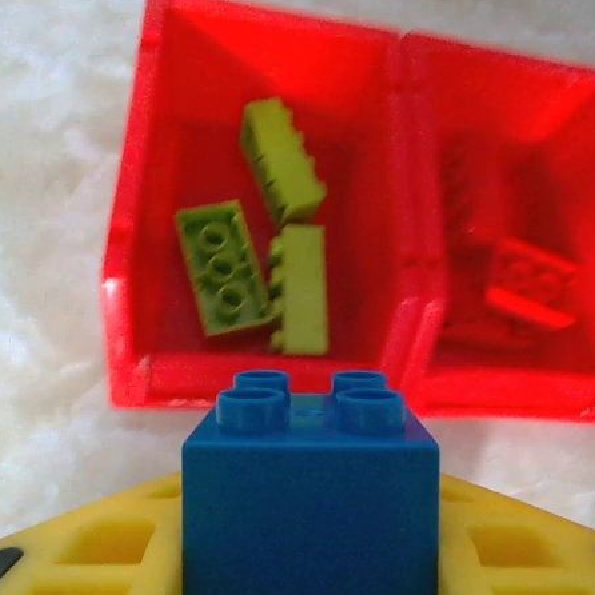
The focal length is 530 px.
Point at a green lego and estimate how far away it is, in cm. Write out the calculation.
Pixel: (218, 252)
Opposite edges: (207, 206), (240, 329)
Size in the image = √((240 − 207)² + (329 − 206)²) = 127 px
Real size ≈ 6.3 cm
Distance from the camera = focal length × real size / size in the image = 530 × 6.3 / 127 = 26.3 cm
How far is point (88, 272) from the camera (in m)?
0.263
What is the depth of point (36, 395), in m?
0.240
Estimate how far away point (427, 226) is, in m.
0.219
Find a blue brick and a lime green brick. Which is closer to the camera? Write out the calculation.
Blue brick: pixel (310, 523), depth ≈ 6.4 cm
Lime green brick: pixel (298, 256), depth ≈ 25.2 cm
Compare the depths: 6.4 < 25.2
Answer: blue brick
